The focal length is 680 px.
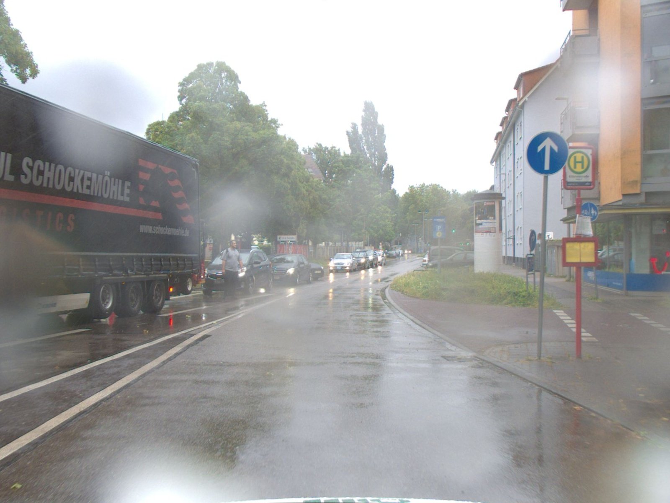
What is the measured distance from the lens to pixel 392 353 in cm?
1047

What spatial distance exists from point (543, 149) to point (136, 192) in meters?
9.60

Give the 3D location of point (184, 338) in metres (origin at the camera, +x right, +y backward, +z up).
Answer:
(-2.50, -11.18, -1.37)

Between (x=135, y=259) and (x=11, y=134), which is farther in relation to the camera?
(x=135, y=259)

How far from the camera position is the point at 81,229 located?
502 inches

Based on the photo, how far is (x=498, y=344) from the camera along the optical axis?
38.3ft

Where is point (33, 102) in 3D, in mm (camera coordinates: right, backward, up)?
(-5355, -11905, 2513)

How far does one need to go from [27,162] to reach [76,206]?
140 centimetres

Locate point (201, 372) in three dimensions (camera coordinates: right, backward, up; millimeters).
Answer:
(-1638, -8252, -1407)

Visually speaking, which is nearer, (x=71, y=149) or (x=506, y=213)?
(x=506, y=213)

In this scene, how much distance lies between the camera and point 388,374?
842 cm

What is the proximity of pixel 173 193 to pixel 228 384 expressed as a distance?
11.2 metres

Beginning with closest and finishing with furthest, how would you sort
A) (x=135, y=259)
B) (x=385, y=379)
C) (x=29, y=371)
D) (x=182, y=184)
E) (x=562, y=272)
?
(x=385, y=379) < (x=29, y=371) < (x=135, y=259) < (x=182, y=184) < (x=562, y=272)

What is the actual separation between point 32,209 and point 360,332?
631cm

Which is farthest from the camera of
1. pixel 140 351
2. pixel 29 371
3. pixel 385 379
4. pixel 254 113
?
pixel 254 113

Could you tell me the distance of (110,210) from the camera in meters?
14.6

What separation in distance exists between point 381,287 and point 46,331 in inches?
762

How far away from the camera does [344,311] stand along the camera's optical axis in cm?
1721

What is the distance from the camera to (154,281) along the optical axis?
54.8ft

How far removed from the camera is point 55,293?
1301 cm

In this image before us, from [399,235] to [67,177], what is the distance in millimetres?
6889

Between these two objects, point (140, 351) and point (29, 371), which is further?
point (29, 371)

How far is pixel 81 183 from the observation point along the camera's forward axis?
13.4 metres
